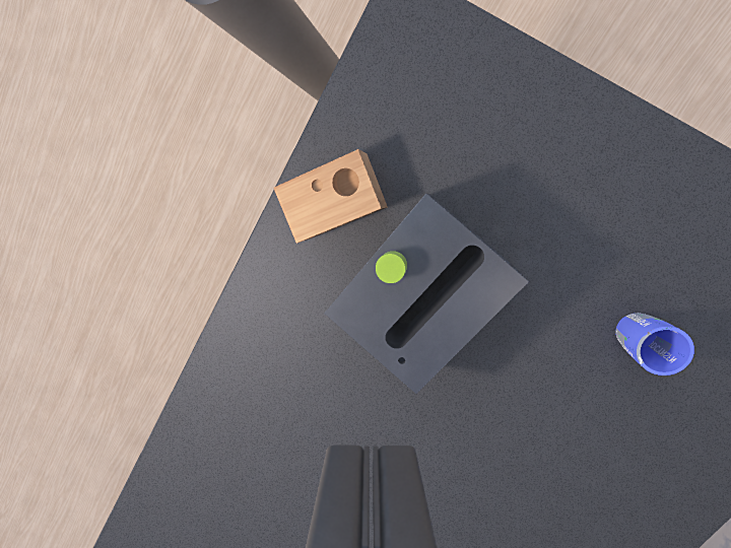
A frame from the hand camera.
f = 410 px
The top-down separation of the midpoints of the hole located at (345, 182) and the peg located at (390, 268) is 9.1cm.
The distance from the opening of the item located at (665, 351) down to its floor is 5.2cm.
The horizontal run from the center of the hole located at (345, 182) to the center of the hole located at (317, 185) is 2.9cm.
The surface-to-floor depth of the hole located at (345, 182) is 1.9cm.
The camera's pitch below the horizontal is 75°.
